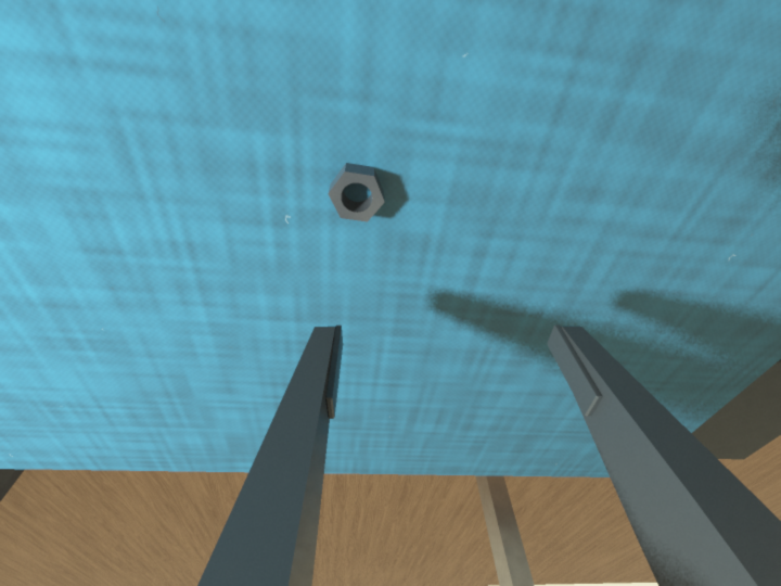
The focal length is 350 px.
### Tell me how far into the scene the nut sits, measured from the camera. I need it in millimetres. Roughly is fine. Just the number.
121

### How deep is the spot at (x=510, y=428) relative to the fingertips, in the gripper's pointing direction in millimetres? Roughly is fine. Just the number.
43

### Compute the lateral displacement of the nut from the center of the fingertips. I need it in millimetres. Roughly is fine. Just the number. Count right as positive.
-30

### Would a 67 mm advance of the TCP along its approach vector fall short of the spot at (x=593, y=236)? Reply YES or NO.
NO

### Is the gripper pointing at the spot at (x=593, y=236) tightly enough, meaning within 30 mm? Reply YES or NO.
NO

